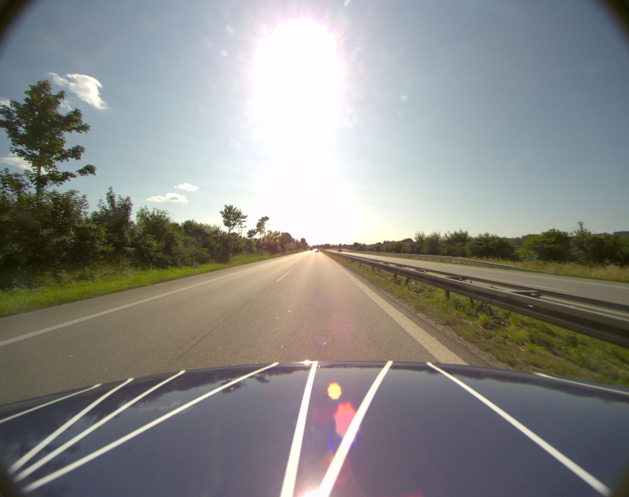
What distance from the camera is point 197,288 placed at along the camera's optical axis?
1016 cm

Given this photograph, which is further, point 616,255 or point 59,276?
point 616,255

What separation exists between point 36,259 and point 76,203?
10.9 ft

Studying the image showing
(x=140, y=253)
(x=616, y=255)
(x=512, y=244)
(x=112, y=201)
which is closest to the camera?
(x=112, y=201)

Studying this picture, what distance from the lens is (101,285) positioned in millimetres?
11103

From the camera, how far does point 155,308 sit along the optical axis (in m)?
6.70

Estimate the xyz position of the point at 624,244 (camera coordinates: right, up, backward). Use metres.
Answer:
(26.08, 0.52, -18.67)

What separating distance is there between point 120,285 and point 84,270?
2.88m

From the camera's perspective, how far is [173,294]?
867 centimetres

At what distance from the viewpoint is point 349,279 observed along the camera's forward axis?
1137 cm

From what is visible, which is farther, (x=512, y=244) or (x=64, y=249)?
(x=512, y=244)

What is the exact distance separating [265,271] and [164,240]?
415 inches

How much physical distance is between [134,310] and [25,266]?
295 inches

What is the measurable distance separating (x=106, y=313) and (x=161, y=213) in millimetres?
15933

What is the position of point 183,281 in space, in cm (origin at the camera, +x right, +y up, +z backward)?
(-752, -174, -1254)

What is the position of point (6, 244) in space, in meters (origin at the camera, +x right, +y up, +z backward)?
(-12.84, 0.26, -9.17)

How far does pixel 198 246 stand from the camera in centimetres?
2362

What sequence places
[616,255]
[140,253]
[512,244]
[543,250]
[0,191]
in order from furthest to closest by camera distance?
1. [512,244]
2. [543,250]
3. [616,255]
4. [140,253]
5. [0,191]

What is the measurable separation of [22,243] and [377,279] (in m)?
16.0

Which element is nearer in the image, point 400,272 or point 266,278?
point 400,272

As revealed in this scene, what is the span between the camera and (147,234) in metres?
18.3

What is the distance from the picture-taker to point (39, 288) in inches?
359

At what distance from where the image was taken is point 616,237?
18.9 meters
